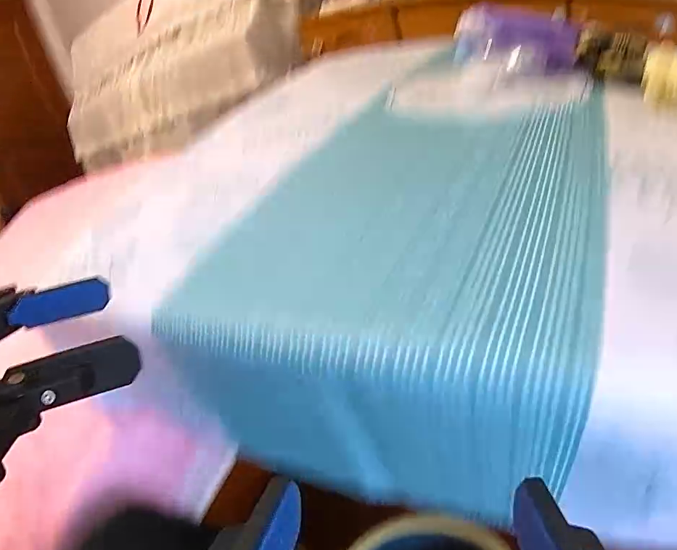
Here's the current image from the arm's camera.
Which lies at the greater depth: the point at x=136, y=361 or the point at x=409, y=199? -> In terms of distance to the camera, between the point at x=136, y=361 and the point at x=409, y=199 the larger belongs to the point at x=409, y=199.
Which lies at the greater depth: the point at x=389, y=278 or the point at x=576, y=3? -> In terms of distance to the camera, between the point at x=389, y=278 and the point at x=576, y=3 the larger belongs to the point at x=576, y=3.
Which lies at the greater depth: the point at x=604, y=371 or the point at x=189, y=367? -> In terms of distance to the camera, between the point at x=604, y=371 and the point at x=189, y=367 the larger belongs to the point at x=189, y=367.
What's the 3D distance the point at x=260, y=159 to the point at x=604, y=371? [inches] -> Taking depth into account, the point at x=260, y=159 and the point at x=604, y=371 are 13.6 inches apart.
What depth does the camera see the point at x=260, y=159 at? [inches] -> The camera is separated from the point at x=260, y=159 by 15.8 inches.
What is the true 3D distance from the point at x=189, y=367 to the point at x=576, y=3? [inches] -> Measured point to point, the point at x=189, y=367 and the point at x=576, y=3 are 47.5 inches apart.
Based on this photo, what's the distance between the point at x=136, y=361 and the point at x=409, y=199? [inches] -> The Euclidean distance from the point at x=136, y=361 to the point at x=409, y=199 measures 7.0 inches.
